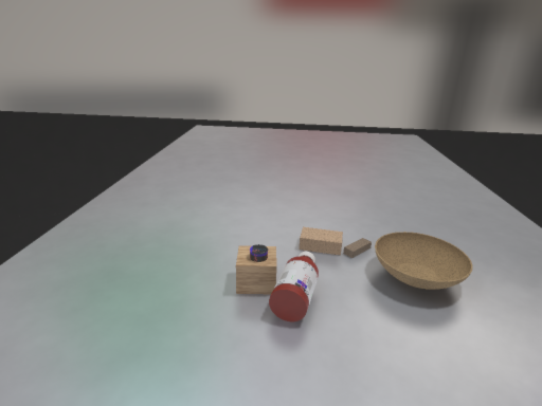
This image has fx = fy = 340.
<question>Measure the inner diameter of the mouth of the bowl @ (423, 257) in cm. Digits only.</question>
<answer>15.3</answer>
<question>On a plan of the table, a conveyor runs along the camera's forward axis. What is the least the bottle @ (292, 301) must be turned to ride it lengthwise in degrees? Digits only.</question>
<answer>17</answer>
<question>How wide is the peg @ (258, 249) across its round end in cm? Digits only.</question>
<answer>3.0</answer>
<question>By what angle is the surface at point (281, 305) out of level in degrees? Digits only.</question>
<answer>90</answer>
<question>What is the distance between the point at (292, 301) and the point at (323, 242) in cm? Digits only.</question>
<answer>20.5</answer>
